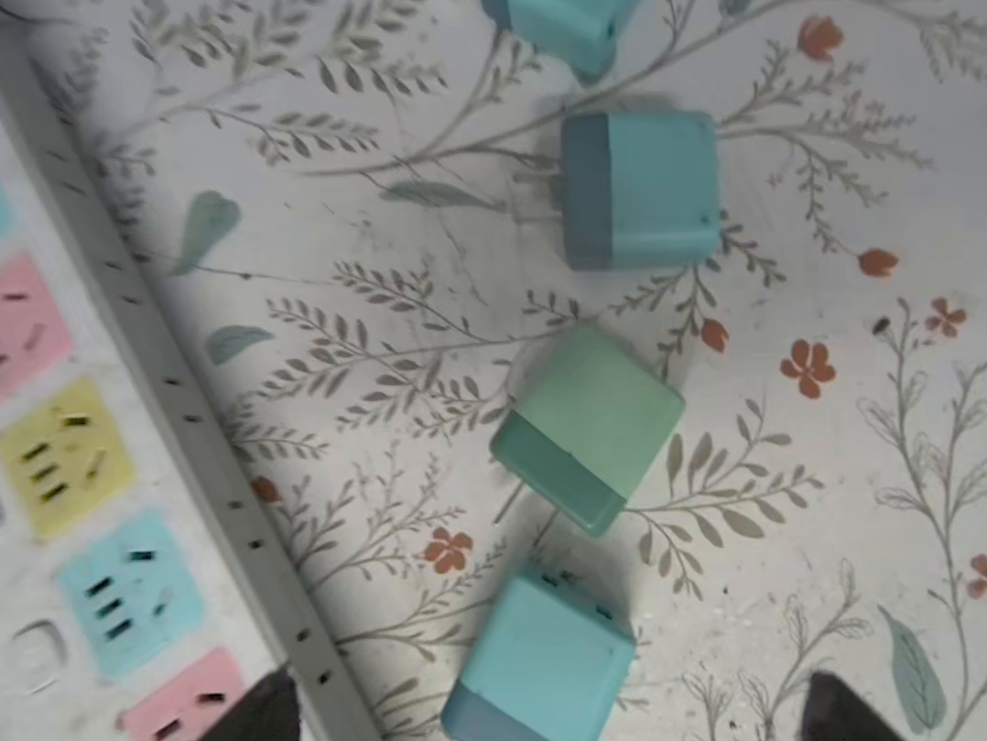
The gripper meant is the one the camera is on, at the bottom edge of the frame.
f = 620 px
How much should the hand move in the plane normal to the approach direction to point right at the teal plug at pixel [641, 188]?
right: 28 mm / up: 47 mm
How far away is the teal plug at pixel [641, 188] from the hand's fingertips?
about 132 mm
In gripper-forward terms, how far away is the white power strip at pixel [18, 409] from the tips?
about 95 mm
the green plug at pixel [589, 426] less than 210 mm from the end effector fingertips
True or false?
true
